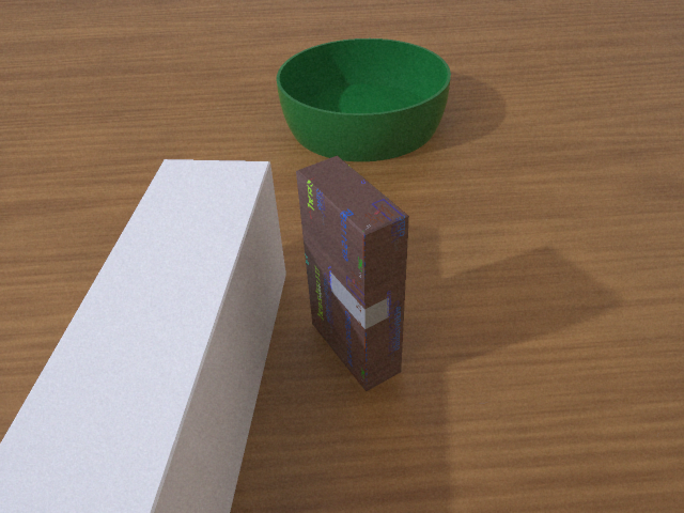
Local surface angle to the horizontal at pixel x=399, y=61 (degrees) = 84
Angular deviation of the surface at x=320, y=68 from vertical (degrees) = 8
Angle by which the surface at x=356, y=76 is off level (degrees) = 74
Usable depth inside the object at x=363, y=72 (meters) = 0.039
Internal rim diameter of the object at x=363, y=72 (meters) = 0.131
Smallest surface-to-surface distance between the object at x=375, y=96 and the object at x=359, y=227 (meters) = 0.143
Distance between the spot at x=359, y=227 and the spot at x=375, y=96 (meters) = 0.314
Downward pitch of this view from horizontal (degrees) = 42
